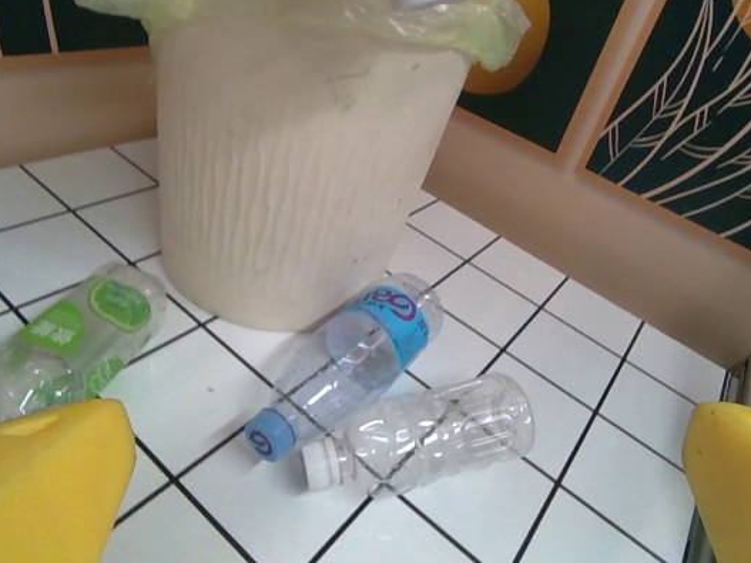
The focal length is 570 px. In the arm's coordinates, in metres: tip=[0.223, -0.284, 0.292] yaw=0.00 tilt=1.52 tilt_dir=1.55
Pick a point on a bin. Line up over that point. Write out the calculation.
Bin: at (289, 164)
Spot straight below the gripper: below the image
Gap right in the image ≈ -0.054 m
Gap up in the image ≈ 0.296 m
Image right, in the arm's axes = (cos(yaw), sin(yaw)) = (cos(0.00), sin(0.00)) = (1.000, 0.000)
Image up, in the arm's axes = (-sin(yaw), cos(yaw)) = (0.000, 1.000)
Move = gap right × image right + gap up × image up = -0.054 × (1.000, 0.000) + 0.296 × (0.000, 1.000) = (-0.054, 0.296) m
New position = tip + move = (0.223, -0.284) + (-0.054, 0.296) = (0.169, 0.012) m
Distance to move = √((-0.054)² + 0.296²) = 0.301 m
Already lined up (within 0.02 m)? 0.301 ≥ 0.02, so no
